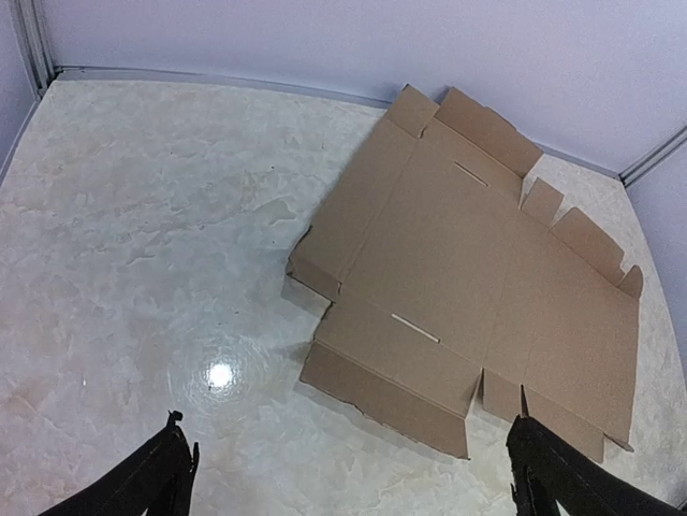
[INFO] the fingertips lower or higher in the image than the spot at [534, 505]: Higher.
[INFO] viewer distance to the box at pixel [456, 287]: 422 mm.
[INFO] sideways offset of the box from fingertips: Right 129 mm.
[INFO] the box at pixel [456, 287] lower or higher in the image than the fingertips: Higher.
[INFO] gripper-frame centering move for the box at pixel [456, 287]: Right 129 mm, down 128 mm.
